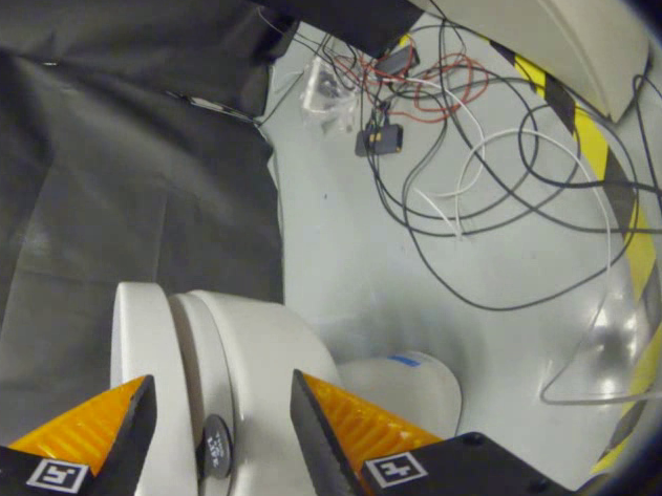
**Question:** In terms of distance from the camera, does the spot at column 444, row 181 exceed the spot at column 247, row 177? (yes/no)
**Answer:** no

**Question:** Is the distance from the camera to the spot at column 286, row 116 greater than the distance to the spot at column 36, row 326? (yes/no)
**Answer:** yes

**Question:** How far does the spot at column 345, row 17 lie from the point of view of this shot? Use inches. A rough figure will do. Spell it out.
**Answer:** twenty-two inches

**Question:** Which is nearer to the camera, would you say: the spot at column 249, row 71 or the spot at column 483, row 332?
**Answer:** the spot at column 483, row 332

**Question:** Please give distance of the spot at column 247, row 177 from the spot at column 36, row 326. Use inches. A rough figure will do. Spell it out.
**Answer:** twenty-nine inches

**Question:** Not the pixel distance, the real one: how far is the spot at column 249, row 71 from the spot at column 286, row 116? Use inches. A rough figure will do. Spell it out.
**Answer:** twelve inches

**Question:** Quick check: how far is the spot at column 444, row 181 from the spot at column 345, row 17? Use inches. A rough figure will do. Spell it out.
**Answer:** seventeen inches

